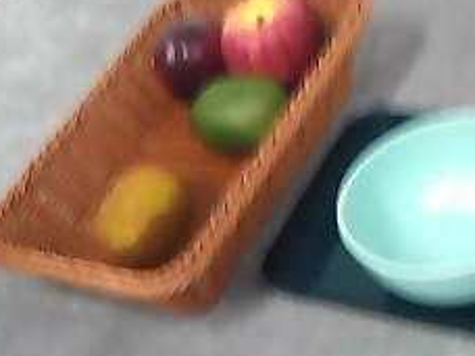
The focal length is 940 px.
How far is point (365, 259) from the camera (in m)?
0.503
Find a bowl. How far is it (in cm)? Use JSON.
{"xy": [448, 202], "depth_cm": 55.7}
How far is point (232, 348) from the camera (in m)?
0.569
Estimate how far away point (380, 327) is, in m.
0.539
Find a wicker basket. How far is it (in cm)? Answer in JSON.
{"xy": [130, 119], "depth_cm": 71.4}
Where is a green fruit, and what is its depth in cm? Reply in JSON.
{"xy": [236, 109], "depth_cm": 63.0}
